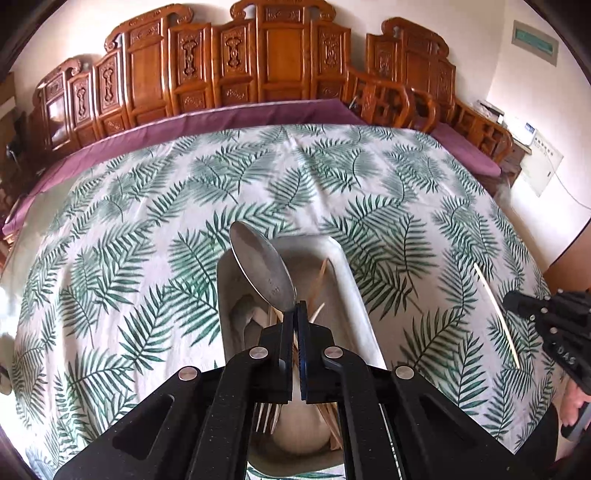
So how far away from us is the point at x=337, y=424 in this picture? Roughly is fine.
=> 15 centimeters
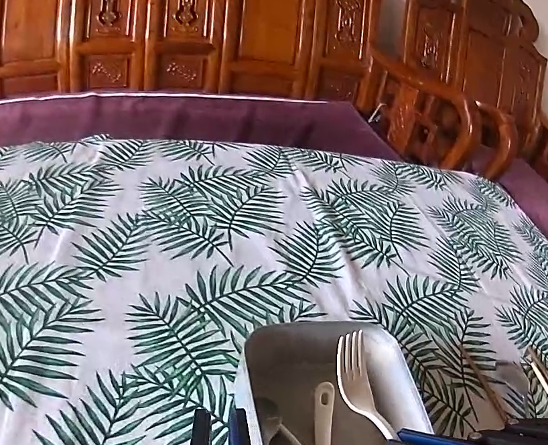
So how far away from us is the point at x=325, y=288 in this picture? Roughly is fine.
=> 41 centimeters
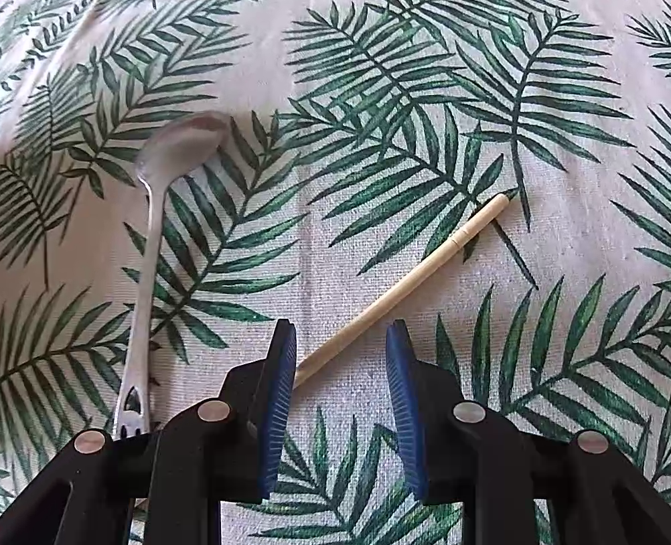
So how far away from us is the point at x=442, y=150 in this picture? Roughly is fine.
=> 15 centimeters
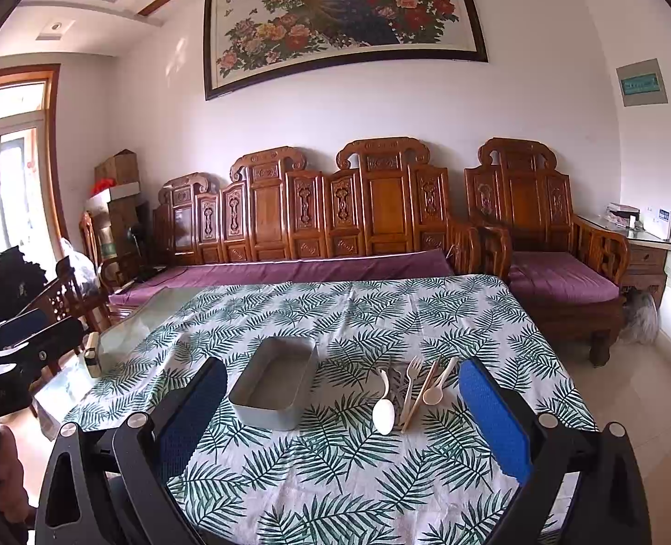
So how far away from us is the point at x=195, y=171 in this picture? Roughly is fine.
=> 176 centimeters
